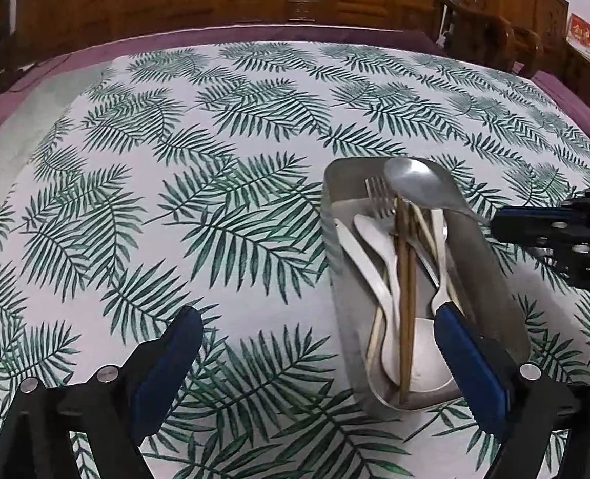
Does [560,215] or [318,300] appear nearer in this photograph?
[560,215]

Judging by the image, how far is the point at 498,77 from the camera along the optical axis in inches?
23.20

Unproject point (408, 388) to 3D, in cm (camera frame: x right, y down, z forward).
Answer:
(7.4, 10.1, 18.6)

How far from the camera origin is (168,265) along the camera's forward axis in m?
0.260

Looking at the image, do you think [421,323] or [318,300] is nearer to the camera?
[421,323]

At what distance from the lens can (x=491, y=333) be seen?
0.688 ft

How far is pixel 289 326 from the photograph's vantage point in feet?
0.764

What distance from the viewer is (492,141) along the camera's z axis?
397mm

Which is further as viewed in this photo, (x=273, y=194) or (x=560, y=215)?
(x=273, y=194)

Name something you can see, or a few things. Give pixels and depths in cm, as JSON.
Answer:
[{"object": "metal tray", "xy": [489, 278], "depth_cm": 21.5}, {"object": "fork", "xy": [379, 193], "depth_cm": 29.5}, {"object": "round table", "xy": [166, 191], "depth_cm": 31.3}]

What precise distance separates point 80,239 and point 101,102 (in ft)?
1.042

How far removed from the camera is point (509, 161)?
14.57 inches

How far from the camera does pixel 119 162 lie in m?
0.342

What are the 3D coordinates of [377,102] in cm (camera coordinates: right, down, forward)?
(12.4, -20.9, 43.7)

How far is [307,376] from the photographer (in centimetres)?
21.0

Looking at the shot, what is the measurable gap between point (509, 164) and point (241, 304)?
15.86 inches

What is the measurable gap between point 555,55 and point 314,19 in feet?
4.215

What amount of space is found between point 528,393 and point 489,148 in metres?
0.433
